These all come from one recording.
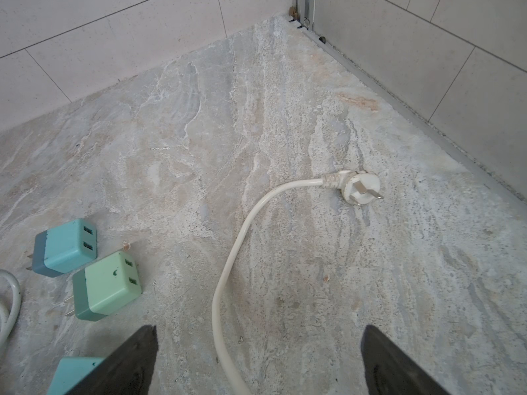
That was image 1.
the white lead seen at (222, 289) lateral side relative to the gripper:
left
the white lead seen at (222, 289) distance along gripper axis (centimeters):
8
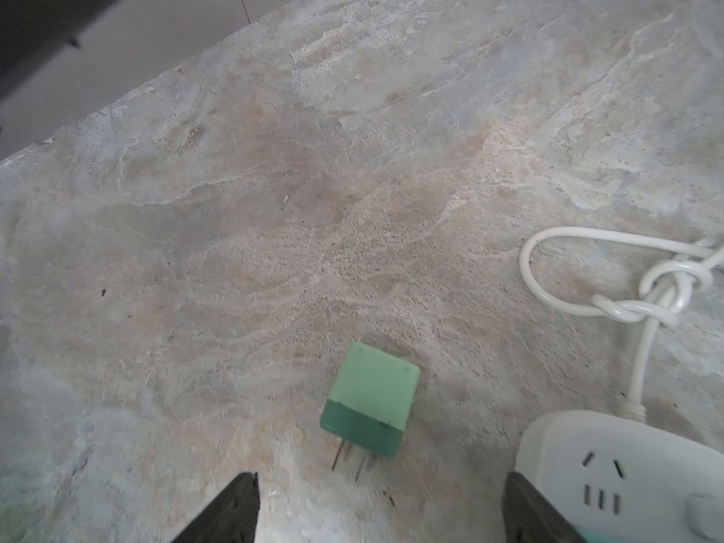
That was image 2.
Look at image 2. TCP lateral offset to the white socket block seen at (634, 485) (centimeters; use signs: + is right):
+12
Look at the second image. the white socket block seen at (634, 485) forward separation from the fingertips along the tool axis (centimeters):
3
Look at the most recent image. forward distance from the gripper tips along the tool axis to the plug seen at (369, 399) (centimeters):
6
